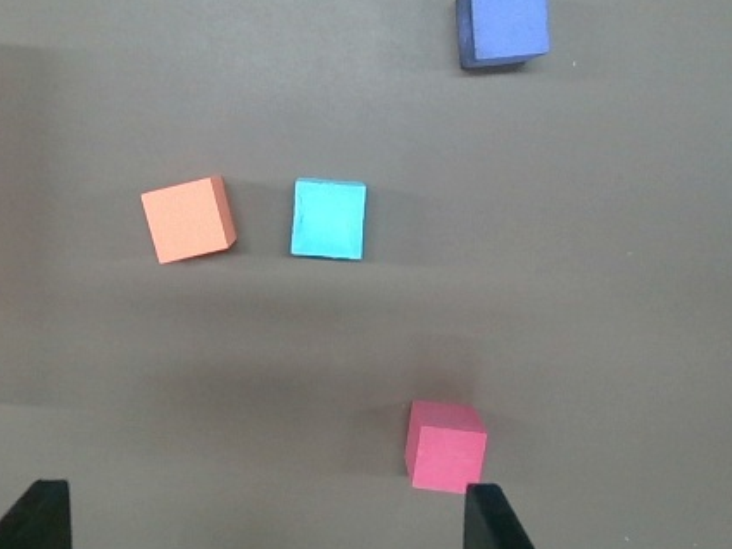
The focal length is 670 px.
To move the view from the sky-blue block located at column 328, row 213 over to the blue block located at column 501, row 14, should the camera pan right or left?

right

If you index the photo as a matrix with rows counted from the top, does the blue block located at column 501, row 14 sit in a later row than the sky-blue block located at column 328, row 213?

no

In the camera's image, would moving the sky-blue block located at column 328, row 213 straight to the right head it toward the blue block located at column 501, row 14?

yes

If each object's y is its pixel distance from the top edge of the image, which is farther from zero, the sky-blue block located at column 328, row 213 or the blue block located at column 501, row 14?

the sky-blue block

